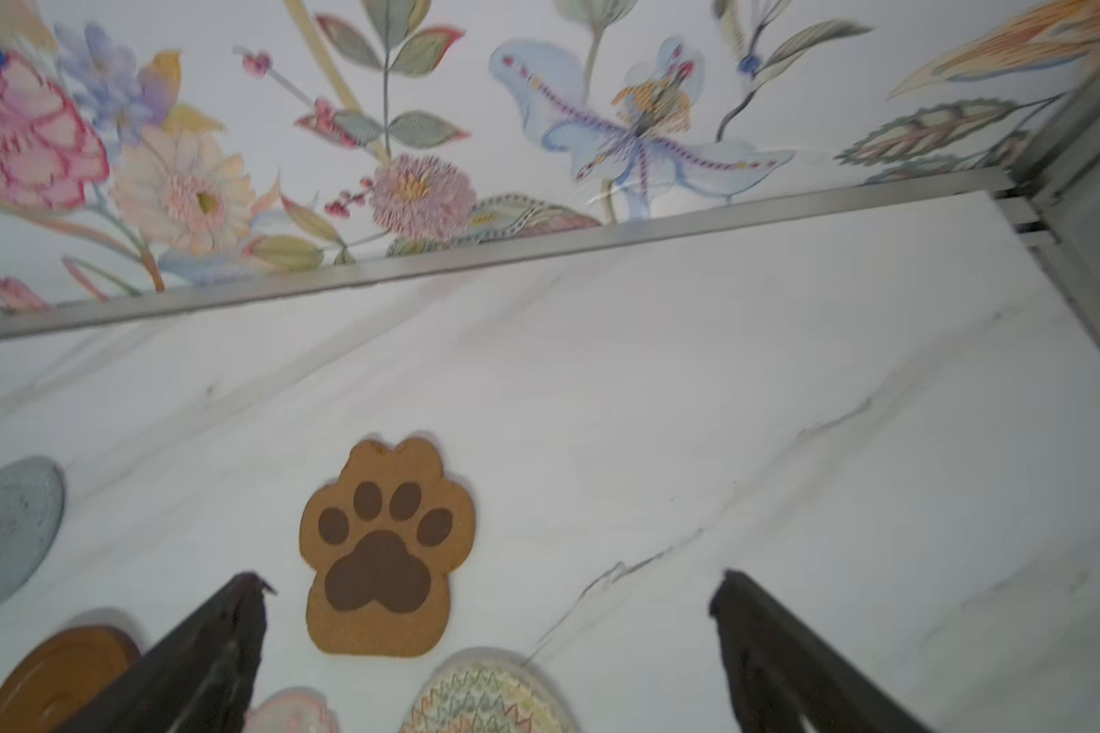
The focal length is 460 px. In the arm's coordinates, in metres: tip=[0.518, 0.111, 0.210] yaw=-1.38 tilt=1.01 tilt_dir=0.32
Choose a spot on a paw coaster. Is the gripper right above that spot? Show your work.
Paw coaster: pixel (387, 533)
Spot straight below the gripper: (549, 612)
Error right in the picture ≈ -0.101 m
Error up in the picture ≈ 0.043 m
Picture right, in the arm's axes = (cos(yaw), sin(yaw)) = (cos(-1.38), sin(-1.38)) = (0.190, -0.982)
Picture up, in the arm's axes = (-sin(yaw), cos(yaw)) = (0.982, 0.190)
Move = error right · picture right + error up · picture up = -0.101 · (0.190, -0.982) + 0.043 · (0.982, 0.190) = (0.023, 0.107) m
New position = tip + move = (0.518, 0.111) + (0.023, 0.107) = (0.541, 0.218) m
Distance to move = √(0.023² + 0.107²) = 0.109 m
Lined up (within 0.02 m)? 0.109 ≥ 0.02, so no
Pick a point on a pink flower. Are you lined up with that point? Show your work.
Pink flower: pixel (423, 195)
Spot straight below the gripper: (549, 612)
Error right in the picture ≈ -0.082 m
Error up in the picture ≈ 0.286 m
Picture right, in the arm's axes = (cos(yaw), sin(yaw)) = (cos(-1.38), sin(-1.38)) = (0.190, -0.982)
Picture up, in the arm's axes = (-sin(yaw), cos(yaw)) = (0.982, 0.190)
Move = error right · picture right + error up · picture up = -0.082 · (0.190, -0.982) + 0.286 · (0.982, 0.190) = (0.265, 0.135) m
New position = tip + move = (0.518, 0.111) + (0.265, 0.135) = (0.783, 0.246) m
Distance to move = √(0.265² + 0.135²) = 0.297 m
Lined up (within 0.02 m)? 0.297 ≥ 0.02, so no
